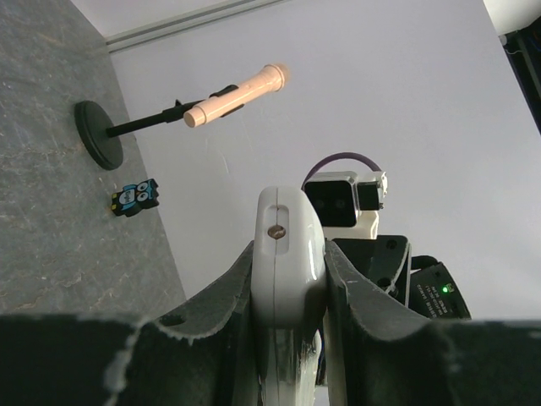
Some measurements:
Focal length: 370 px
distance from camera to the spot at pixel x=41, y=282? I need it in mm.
approx. 373 millimetres
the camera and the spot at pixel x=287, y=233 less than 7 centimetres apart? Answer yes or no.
no
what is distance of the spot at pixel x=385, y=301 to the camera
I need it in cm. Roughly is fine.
approx. 9 centimetres
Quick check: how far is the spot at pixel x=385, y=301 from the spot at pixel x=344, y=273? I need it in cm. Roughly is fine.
approx. 2 centimetres
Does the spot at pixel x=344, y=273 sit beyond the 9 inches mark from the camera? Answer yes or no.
no
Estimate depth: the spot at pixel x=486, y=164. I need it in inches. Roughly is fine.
approx. 33 inches
